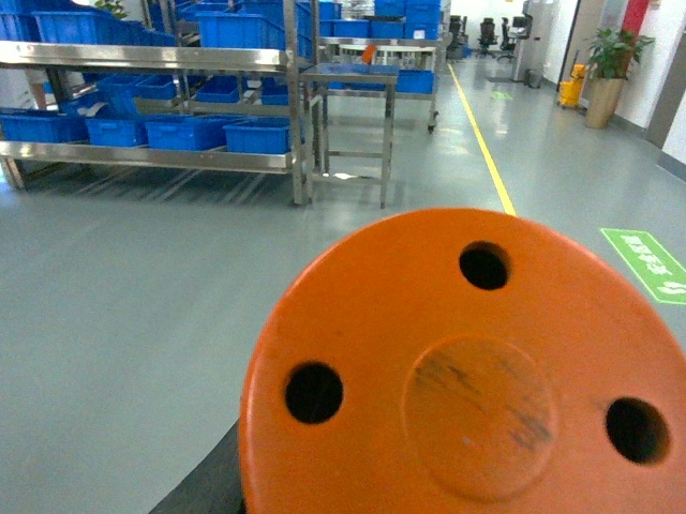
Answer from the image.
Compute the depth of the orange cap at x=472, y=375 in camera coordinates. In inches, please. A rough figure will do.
~3 inches
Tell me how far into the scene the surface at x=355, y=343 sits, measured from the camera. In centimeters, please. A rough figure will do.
~7 centimeters
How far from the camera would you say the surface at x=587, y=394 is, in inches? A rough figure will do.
~3 inches
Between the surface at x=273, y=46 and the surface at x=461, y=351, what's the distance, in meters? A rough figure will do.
~2.60 meters
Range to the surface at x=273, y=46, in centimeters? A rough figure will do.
~233 centimeters
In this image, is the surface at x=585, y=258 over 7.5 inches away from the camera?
no
